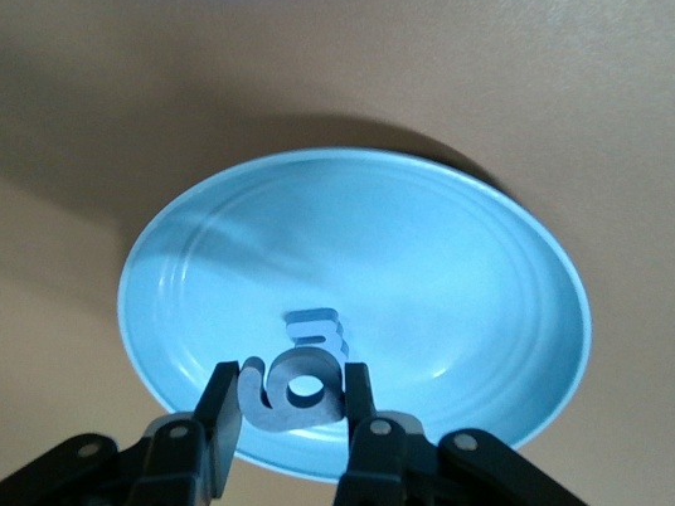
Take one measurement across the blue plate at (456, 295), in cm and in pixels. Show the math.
Actual size: about 17.8 cm
Opposite edges: (126, 262), (590, 318)
Size in pixels = sqrt((590 - 126)^2 + (318 - 262)^2) = 467 px
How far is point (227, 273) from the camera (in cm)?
21.2
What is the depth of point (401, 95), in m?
0.17
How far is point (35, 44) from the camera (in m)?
0.17
